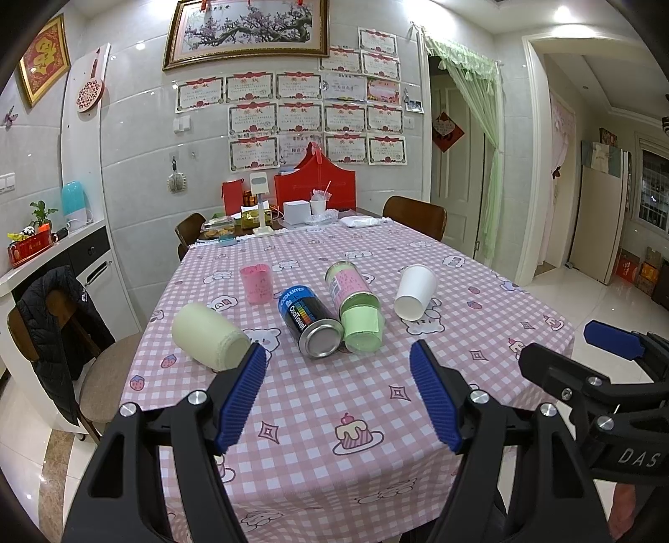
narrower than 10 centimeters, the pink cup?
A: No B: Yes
B

